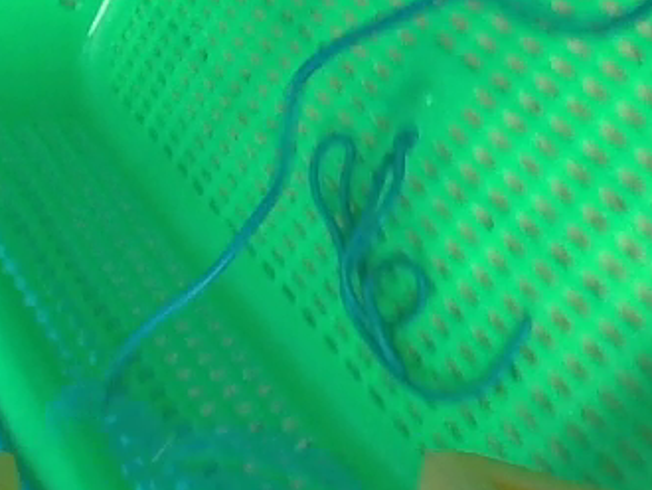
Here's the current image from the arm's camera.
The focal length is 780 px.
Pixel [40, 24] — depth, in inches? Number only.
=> 12.5
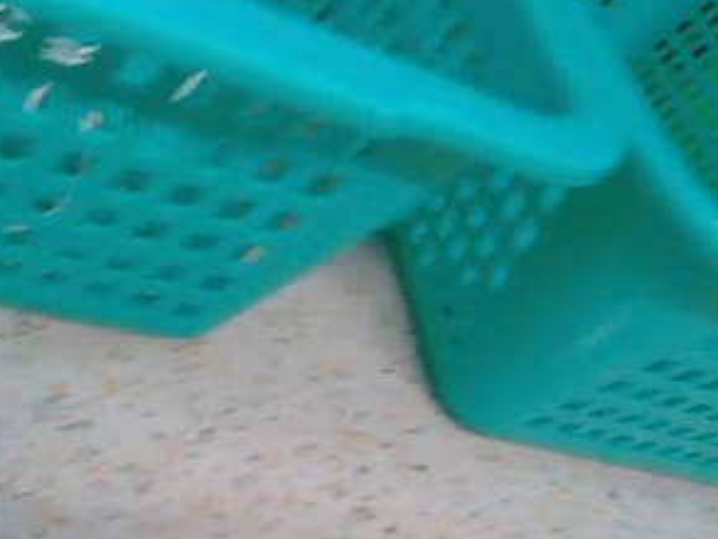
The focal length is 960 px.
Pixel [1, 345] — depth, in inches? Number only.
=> 8.0
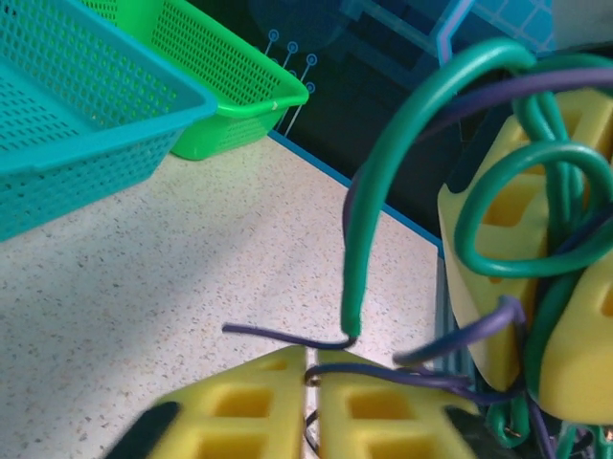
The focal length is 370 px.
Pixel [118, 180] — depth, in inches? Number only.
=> 12.9
